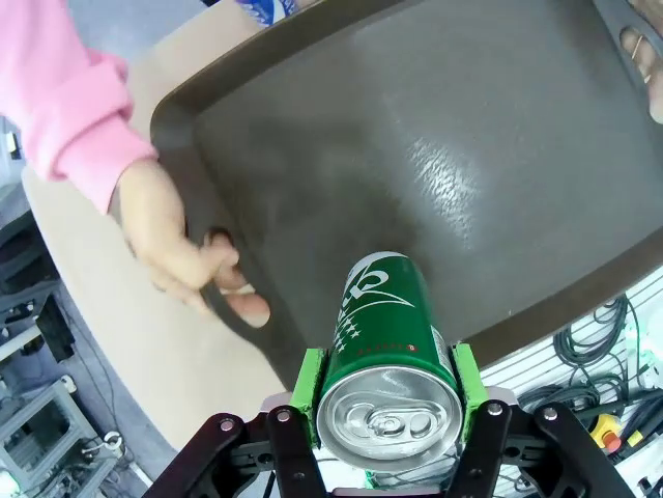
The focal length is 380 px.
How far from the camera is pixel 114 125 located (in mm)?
205

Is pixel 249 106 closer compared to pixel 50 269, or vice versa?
pixel 249 106

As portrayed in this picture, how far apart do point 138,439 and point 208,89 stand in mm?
2242

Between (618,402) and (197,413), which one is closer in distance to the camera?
(197,413)

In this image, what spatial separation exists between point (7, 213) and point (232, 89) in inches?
85.38

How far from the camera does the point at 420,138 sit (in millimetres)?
249

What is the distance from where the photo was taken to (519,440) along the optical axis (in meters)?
0.087

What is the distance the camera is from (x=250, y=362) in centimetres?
52.0

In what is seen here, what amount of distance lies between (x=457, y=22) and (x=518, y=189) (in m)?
0.130

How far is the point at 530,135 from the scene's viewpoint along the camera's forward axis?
0.780ft

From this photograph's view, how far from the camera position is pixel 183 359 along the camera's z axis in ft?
1.752

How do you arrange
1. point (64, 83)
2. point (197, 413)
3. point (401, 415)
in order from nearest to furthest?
point (401, 415) < point (64, 83) < point (197, 413)

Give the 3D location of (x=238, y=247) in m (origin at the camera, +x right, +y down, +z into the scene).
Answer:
(-0.070, -0.004, 0.278)

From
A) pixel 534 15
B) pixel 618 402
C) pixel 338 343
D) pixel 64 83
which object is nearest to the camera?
pixel 338 343

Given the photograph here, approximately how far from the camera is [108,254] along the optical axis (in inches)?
19.74

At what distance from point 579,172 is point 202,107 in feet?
0.951

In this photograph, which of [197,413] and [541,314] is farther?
[197,413]

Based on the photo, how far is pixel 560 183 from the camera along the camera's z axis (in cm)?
24.3

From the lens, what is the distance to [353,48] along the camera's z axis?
0.778 feet

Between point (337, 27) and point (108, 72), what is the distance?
0.160 m

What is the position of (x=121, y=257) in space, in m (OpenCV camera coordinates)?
(-0.312, 0.007, 0.500)

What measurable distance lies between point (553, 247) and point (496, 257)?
4.9 centimetres

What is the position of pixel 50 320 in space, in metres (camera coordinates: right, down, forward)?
(-1.515, 0.362, 1.598)
